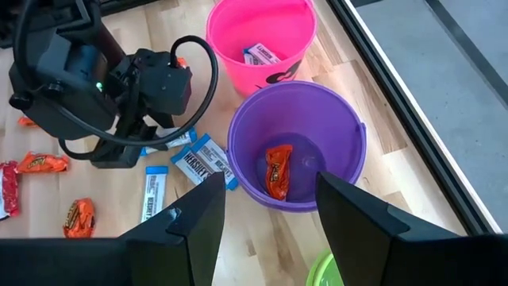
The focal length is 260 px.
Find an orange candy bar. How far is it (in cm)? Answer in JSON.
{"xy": [278, 154], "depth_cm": 36.8}
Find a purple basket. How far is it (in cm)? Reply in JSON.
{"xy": [294, 114], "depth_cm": 35.4}
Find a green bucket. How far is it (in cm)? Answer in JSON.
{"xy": [323, 274], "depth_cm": 23.2}
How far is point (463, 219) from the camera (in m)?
0.338
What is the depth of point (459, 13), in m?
1.524
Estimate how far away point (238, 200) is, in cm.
37.3
